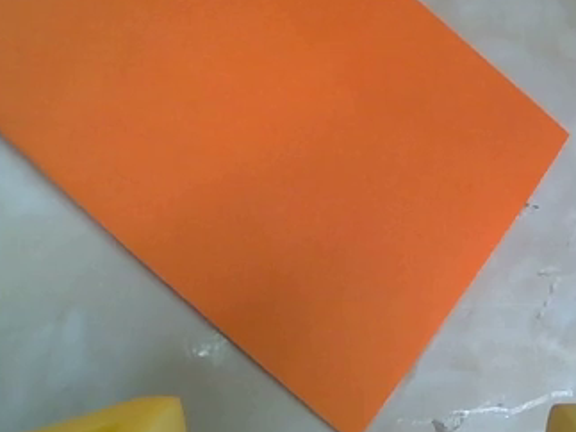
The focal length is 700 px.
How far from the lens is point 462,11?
18.1 cm

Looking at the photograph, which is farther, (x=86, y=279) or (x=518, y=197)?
(x=518, y=197)

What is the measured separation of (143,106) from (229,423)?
7.0cm

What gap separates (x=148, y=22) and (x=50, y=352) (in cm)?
7.5

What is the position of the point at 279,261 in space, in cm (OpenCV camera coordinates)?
(-0.2, 1.0, 15.5)

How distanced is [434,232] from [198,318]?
5.7 centimetres

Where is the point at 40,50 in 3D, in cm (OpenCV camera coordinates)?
(-5.3, -3.6, 15.6)

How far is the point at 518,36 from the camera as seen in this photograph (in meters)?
0.18

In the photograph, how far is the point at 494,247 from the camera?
166mm

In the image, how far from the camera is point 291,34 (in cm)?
16.9

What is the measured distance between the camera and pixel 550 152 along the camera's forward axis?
17.5 centimetres

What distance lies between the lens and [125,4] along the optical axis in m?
0.16

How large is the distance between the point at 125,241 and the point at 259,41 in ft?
0.18

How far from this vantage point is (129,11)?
0.16 meters

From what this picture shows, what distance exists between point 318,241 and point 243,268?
0.70 inches

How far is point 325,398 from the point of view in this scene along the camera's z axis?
14.9 centimetres

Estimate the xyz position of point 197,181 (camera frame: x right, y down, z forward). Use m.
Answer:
(-0.019, -0.008, 0.156)

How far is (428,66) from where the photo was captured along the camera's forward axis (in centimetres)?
17.5

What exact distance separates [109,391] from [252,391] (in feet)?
0.09
